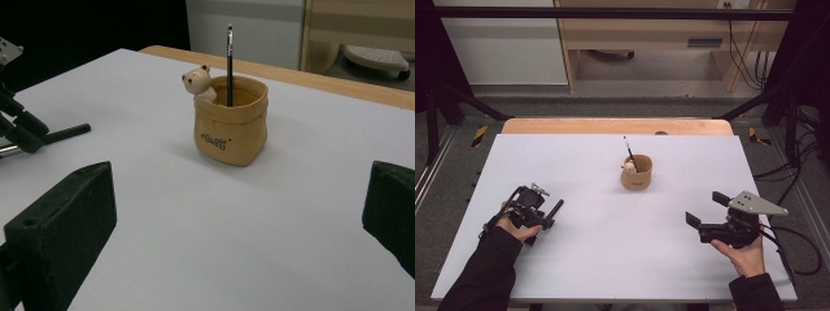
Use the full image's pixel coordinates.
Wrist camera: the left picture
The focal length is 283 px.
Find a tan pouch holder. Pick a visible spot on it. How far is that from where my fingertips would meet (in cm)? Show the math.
Where the fingertips would meet: pixel (235, 171), depth ≈ 11.2 cm
Tan pouch holder: pixel (228, 123), depth ≈ 27.9 cm
Ahead = object depth - fingertip depth = 27.9 - 11.2 = 16.7 cm
Right of the fingertips ≈ 0.7 cm
Down from the fingertips ≈ -3.8 cm
Total distance = √(ahead² + right² + down²) = √(16.7² + 0.7² + (-3.8)²) = 17.1 cm
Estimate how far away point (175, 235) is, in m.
0.253
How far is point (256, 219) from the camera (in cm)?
25.7
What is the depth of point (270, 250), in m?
0.232
